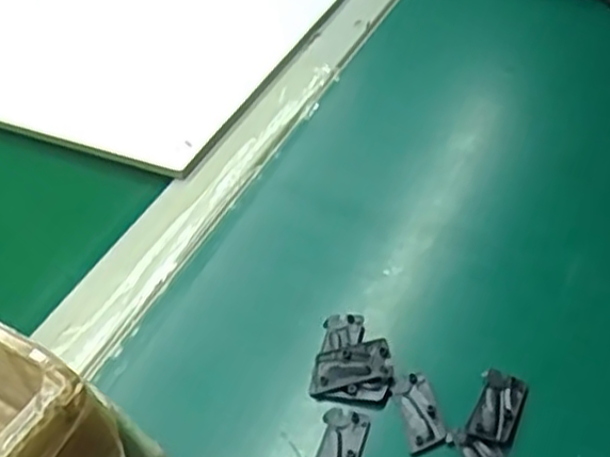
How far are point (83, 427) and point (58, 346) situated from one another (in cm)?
14.5

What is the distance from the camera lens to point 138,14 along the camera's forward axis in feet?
2.42

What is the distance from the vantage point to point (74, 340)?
1.219 ft

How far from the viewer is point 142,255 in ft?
1.33

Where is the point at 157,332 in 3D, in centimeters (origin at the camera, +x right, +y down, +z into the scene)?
(-7.0, 4.9, 37.0)

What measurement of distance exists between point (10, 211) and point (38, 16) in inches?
11.41

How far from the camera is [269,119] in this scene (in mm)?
473

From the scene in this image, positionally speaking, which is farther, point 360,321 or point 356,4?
point 356,4

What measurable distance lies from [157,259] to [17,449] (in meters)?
0.19

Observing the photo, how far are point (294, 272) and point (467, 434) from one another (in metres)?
0.12

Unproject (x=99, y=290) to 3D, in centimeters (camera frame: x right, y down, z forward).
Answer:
(-10.2, 3.0, 39.0)

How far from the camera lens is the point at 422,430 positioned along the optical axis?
1.045ft

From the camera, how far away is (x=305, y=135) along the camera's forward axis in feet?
1.52

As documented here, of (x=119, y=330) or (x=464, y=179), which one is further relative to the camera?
(x=464, y=179)

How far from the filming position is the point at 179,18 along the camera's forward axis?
755 millimetres

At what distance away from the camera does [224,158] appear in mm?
449

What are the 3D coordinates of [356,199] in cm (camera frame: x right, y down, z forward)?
(2.9, -1.6, 42.3)

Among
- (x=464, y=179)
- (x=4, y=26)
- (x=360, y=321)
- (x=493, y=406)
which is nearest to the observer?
(x=493, y=406)

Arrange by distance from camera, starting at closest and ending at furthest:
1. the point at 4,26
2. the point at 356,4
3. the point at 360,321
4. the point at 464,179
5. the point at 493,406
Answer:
the point at 493,406, the point at 360,321, the point at 464,179, the point at 356,4, the point at 4,26

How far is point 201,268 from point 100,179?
0.343 feet

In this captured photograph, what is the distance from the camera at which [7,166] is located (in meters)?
0.46

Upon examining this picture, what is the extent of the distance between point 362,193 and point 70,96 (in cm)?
40.1

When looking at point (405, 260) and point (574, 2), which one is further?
point (574, 2)
